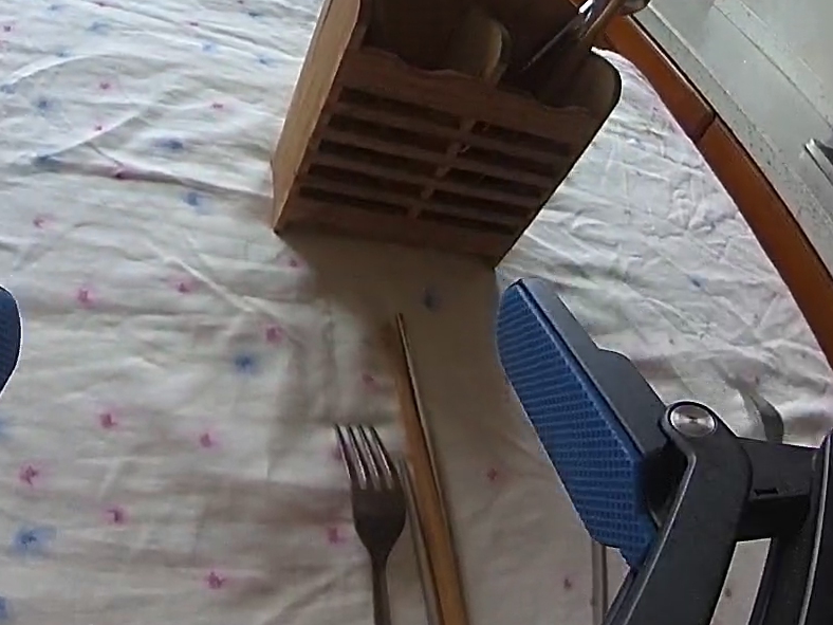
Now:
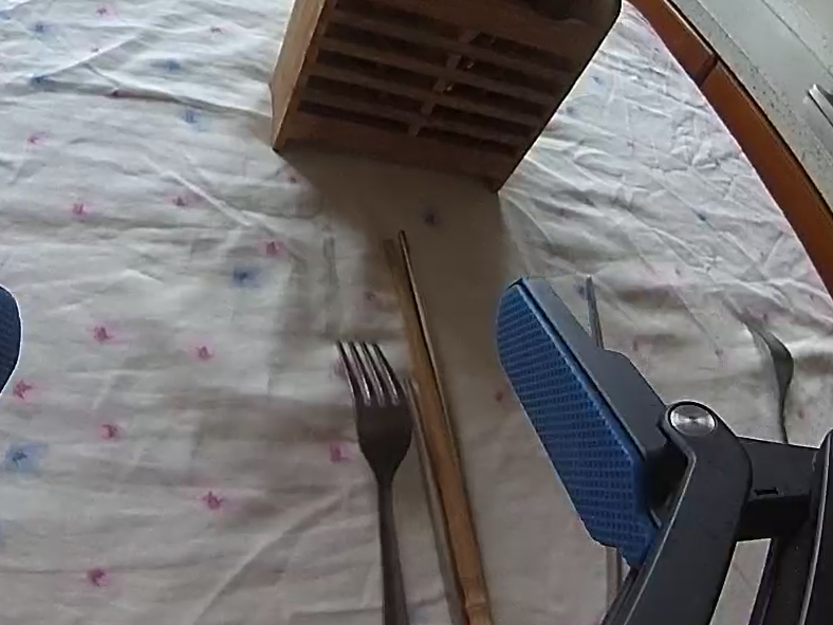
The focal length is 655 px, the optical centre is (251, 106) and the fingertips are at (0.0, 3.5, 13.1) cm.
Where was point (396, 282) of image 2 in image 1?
[393, 365]
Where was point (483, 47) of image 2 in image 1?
[484, 135]
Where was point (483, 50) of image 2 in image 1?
[484, 138]
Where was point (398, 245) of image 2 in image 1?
[395, 328]
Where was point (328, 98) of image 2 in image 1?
[329, 185]
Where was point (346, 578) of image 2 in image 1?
out of view
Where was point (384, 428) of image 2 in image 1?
[378, 511]
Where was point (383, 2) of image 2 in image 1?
[385, 95]
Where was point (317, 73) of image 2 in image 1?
[319, 161]
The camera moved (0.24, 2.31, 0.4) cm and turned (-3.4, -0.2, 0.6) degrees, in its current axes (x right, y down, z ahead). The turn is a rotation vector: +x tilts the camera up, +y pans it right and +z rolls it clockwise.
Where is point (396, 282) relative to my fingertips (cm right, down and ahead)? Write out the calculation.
Match in image 1: (393, 365)
Lens distortion: too large to triangulate
Depth ~ 28.8 cm
Right of the camera ~ 6.7 cm
Down from the camera ~ 8.1 cm
Offset = (right, down, depth) - fingertips = (6.7, 8.1, 28.8) - (0.0, 3.5, 13.1) = (6.7, 4.6, 15.7) cm
Between the fingers? no
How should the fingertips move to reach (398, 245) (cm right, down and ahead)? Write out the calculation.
Match in image 1: (395, 328)
Lens distortion: too large to triangulate
Depth ~ 30.7 cm
Right of the camera ~ 7.1 cm
Down from the camera ~ 6.8 cm
Offset = (right, down, depth) - fingertips = (7.1, 6.8, 30.7) - (0.0, 3.5, 13.1) = (7.1, 3.3, 17.6) cm
Between the fingers? no
